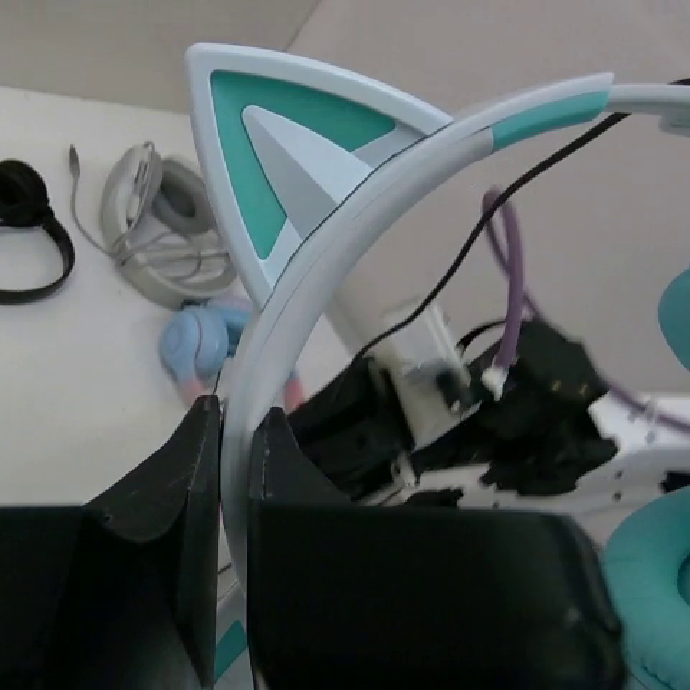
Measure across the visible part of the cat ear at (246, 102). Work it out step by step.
Physical size ≈ 4.0 cm
Edges: (192, 47), (343, 200)
Size in the image = √((343 - 192)² + (200 - 47)²) = 215 px
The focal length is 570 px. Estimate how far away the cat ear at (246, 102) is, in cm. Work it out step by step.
Distance from the camera = focal length × physical size / size in the image = 570 × 4.0 / 215 = 10.6 cm
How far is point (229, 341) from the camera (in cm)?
66.1
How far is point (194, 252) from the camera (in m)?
0.81
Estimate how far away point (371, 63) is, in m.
0.89
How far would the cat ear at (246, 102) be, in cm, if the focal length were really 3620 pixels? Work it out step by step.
Distance from the camera = focal length × physical size / size in the image = 3620 × 4.0 / 215 = 67.3 cm
